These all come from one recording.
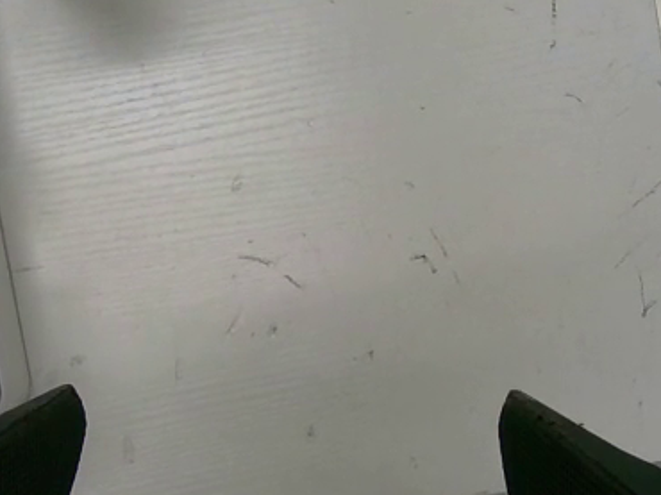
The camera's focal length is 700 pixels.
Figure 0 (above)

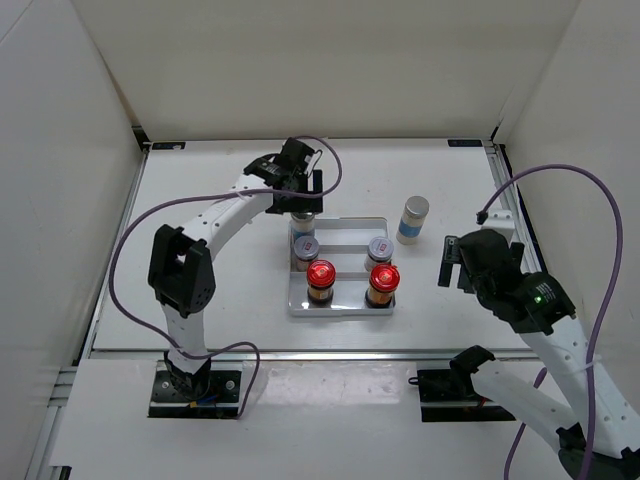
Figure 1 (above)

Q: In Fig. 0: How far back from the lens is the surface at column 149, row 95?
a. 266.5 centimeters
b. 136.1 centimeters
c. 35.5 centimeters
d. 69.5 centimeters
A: c
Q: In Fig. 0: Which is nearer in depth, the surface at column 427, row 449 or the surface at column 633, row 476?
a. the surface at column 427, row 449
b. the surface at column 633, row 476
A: b
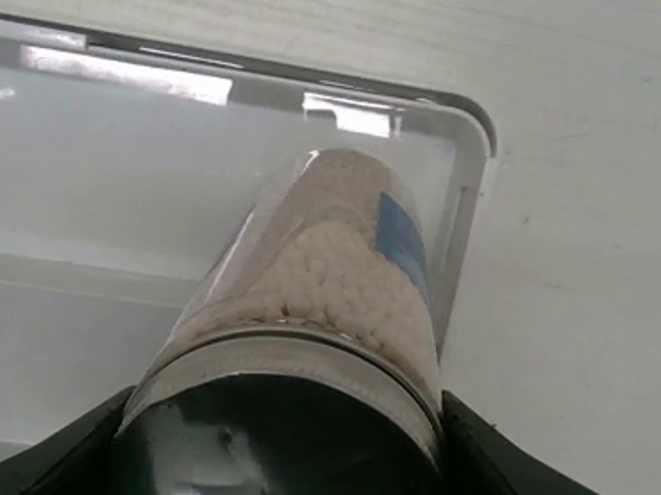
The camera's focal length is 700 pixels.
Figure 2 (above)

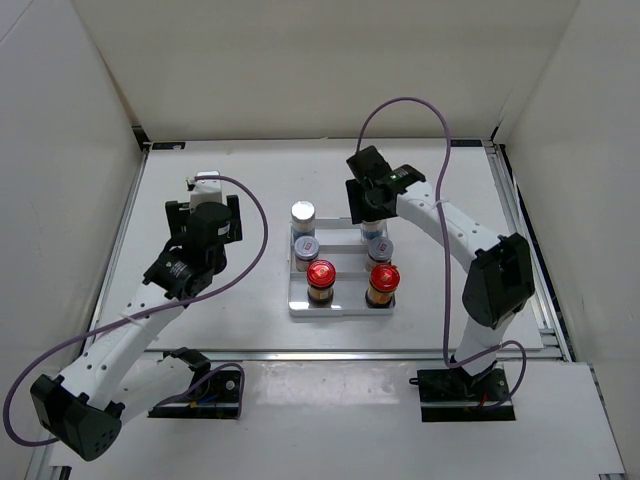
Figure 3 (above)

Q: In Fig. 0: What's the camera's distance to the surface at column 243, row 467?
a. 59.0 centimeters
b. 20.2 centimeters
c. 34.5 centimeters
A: c
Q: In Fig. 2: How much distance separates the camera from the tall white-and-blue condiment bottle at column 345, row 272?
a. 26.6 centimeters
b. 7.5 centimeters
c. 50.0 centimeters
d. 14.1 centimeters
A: d
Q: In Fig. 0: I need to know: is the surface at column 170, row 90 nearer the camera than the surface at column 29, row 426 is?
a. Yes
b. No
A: b
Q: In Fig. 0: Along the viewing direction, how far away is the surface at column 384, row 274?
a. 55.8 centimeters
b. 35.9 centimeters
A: b
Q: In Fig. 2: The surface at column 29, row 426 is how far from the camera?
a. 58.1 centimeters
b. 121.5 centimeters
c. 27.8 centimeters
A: c
